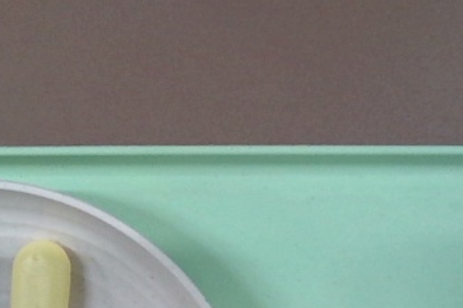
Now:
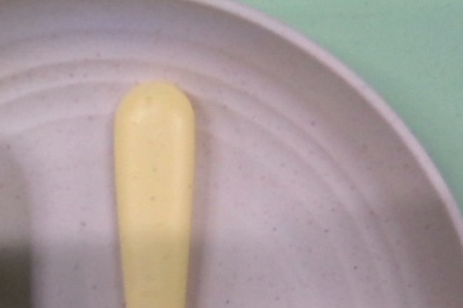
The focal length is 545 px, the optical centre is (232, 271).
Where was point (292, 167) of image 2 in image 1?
[142, 304]
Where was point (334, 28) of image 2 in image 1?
[180, 201]
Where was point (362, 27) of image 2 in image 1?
[201, 201]
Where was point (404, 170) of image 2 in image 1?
out of view
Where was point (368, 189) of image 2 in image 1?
out of view
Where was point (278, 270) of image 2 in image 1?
out of view
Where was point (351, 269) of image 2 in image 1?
out of view
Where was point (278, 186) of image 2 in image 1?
out of view
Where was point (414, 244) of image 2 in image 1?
out of view
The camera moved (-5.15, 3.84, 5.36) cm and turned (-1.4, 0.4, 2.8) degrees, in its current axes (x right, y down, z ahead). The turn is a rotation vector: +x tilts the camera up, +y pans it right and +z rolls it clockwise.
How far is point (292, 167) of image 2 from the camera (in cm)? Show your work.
Match in image 1: (142, 304)
Lens distortion: small
Without the rotation = (142, 304) rotated by (1.4, -0.4, -2.8) degrees = (140, 295)
Parallax in x = 140 - 292 = -152 px
Pixels from centre = 140 - 232 = -92 px
Depth = (focal length * move right - pixels from centre * move ahead) / parallax = (545 * (-5.15) - (-92) * 5.36) / (-152) = (-2806.75 - (-493.12)) / (-152) = -2313.63 / (-152) = 15.2 cm
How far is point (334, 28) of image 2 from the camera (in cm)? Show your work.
Match in image 1: (180, 201)
Lens distortion: small
Without the rotation = (180, 201) rotated by (1.4, -0.4, -2.8) degrees = (172, 190)
Parallax in x = 172 - 334 = -162 px
Pixels from centre = 172 - 232 = -60 px
Depth = (focal length * move right - pixels from centre * move ahead) / parallax = (545 * (-5.15) - (-60) * 5.36) / (-162) = (-2806.75 - (-321.6)) / (-162) = -2485.15 / (-162) = 15.3 cm
